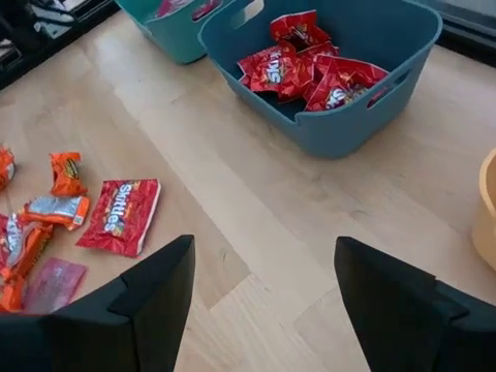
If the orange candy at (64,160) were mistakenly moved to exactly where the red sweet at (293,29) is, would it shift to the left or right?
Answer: right
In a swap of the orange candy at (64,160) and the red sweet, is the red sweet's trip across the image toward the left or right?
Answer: left
